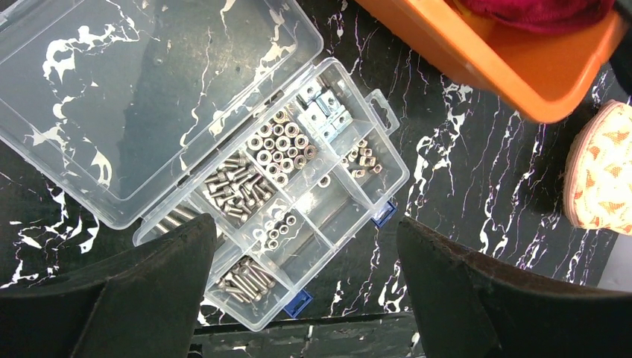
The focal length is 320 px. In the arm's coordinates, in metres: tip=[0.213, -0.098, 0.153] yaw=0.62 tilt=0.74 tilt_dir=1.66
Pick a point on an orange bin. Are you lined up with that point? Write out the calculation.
Orange bin: at (538, 68)
Where the gripper would land, going straight down: (240, 167)
Gap right in the picture: about 0.252 m
Gap up in the picture: about 0.079 m
Picture right, in the arm's axes = (cos(yaw), sin(yaw)) = (cos(0.62), sin(0.62)) = (0.814, 0.581)
Picture up, in the arm's axes = (-sin(yaw), cos(yaw)) = (-0.581, 0.814)
Move = gap right * picture right + gap up * picture up = 0.252 * (0.814, 0.581) + 0.079 * (-0.581, 0.814) = (0.159, 0.211) m
Goal = tip + move = (0.213, -0.098) + (0.159, 0.211) = (0.372, 0.113) m
Length of the move = sqrt(0.159^2 + 0.211^2) = 0.264 m
Lined up (within 0.02 m)? 0.264 >= 0.02, so no
